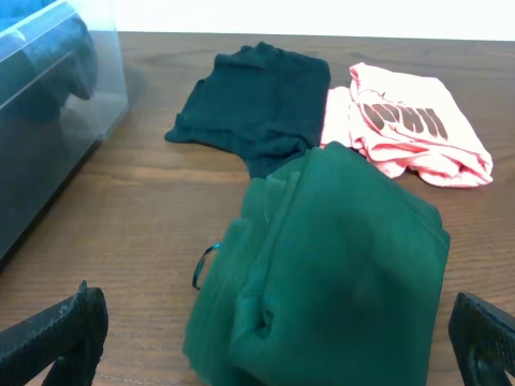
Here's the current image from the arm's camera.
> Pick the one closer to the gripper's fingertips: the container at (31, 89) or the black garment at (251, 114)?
container
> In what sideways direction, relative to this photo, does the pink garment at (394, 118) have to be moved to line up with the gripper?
left
